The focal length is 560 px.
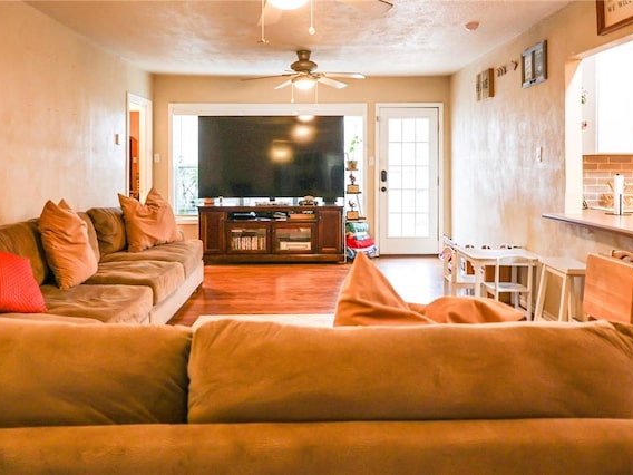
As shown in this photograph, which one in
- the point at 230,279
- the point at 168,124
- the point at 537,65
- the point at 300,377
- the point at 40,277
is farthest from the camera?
the point at 168,124

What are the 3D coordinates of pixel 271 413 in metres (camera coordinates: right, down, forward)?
(-0.08, 0.32, 1.01)

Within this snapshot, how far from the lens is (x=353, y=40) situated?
5.42 meters

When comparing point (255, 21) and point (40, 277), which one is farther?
point (255, 21)

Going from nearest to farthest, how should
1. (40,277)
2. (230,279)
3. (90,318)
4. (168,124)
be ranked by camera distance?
(90,318)
(40,277)
(230,279)
(168,124)

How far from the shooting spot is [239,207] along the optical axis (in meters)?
7.40

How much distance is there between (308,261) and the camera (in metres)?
7.39

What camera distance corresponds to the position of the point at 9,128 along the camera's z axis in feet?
13.2

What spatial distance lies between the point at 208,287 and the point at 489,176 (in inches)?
125

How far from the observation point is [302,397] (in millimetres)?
1005

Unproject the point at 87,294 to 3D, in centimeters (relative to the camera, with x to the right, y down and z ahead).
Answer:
(-134, 34, 332)

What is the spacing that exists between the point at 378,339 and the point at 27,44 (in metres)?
4.31

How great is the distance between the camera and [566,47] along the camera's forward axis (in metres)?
4.13

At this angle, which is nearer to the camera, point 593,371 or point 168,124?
point 593,371

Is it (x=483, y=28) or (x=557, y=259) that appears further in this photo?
(x=483, y=28)

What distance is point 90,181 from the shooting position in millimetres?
5600

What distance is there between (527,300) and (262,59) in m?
3.92

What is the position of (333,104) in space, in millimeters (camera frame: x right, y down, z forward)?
(240, -1841, 7747)

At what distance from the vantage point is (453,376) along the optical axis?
1.02 m

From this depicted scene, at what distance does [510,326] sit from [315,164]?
6631 mm

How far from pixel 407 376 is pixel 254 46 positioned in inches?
207

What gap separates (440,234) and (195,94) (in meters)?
3.90

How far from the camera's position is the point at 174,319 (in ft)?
14.9
